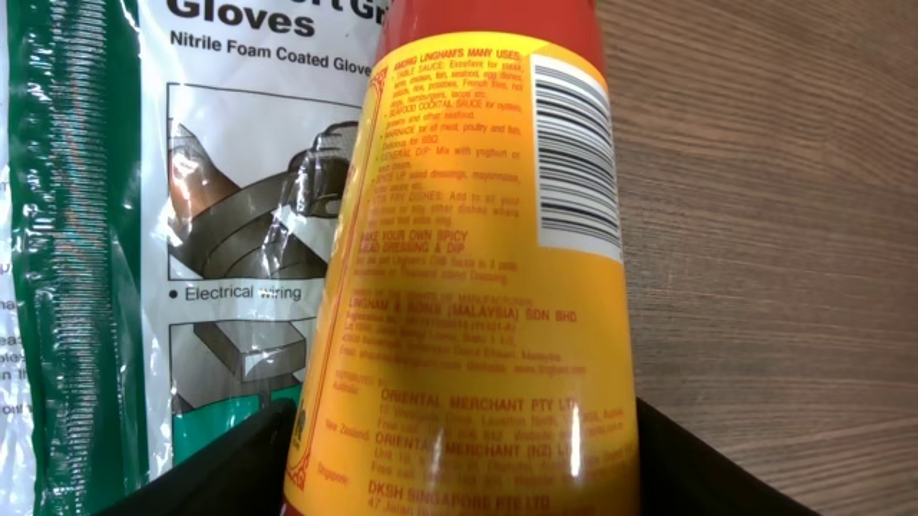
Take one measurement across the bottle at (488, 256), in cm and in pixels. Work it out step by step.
Real size ~ 4.9 cm
Opposite edges: (333, 258), (622, 256)
Apparent size = sqrt((622 - 333)**2 + (258 - 256)**2) = 289 px
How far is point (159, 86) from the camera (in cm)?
9.9
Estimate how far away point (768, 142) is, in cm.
18.4
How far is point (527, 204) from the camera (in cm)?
7.0
